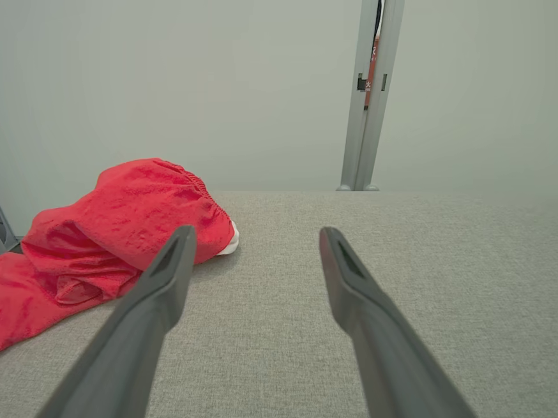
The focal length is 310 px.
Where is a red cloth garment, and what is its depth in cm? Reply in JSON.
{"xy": [92, 241], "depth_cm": 26.6}
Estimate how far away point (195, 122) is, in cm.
73.0
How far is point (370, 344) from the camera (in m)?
0.070
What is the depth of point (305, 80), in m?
0.671
